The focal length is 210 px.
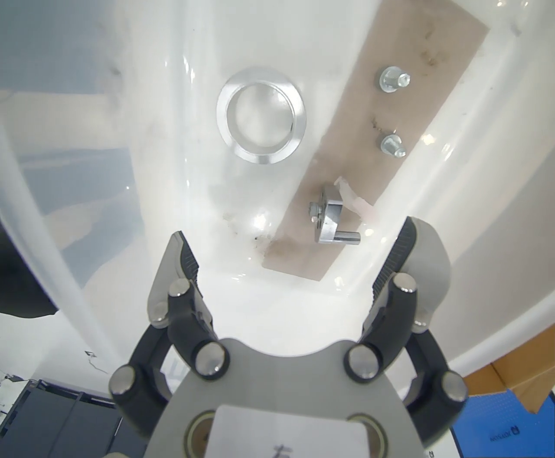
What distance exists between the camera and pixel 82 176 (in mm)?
140

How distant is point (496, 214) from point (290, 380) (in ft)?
0.720

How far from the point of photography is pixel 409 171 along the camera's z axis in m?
0.147

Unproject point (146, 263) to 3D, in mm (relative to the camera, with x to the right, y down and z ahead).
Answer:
(-137, 43, 195)

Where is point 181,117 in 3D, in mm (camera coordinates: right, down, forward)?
(-64, -63, 123)

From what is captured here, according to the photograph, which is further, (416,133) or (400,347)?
(416,133)

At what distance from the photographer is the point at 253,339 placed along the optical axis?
0.295 meters

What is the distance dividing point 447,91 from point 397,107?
2.9cm

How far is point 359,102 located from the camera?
0.121 metres

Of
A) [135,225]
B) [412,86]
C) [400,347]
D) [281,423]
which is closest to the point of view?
[281,423]

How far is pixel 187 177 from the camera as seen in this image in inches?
5.72

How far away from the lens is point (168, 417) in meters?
0.046

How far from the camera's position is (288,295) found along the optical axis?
0.752 feet

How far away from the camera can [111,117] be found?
120mm

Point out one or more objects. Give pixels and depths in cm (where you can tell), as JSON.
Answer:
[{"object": "pin", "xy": [331, 217], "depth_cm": 13.7}, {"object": "silver ring", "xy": [261, 115]}, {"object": "brown sheet", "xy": [433, 57], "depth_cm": 10.7}]

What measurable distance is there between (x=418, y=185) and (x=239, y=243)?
0.487 feet

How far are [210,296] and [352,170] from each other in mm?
198

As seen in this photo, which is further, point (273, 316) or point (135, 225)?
point (273, 316)
